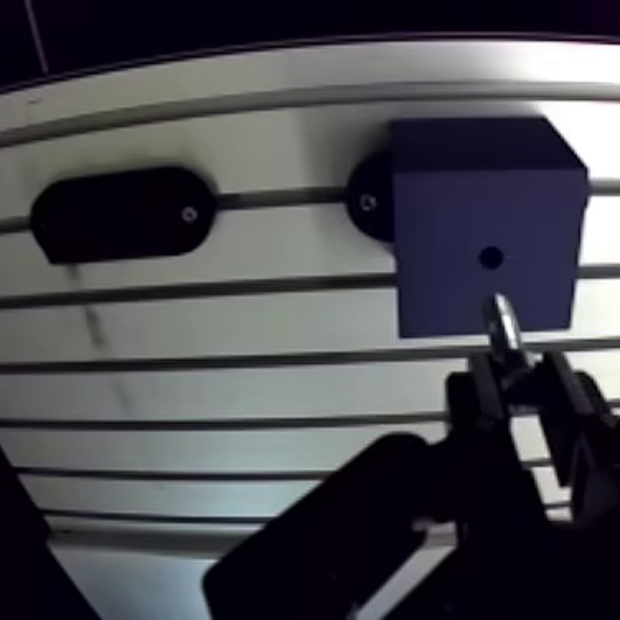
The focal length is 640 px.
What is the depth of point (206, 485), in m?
0.420
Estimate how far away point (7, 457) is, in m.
0.404
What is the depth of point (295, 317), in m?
0.344
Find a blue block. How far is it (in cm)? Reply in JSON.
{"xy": [452, 188], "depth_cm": 22.9}
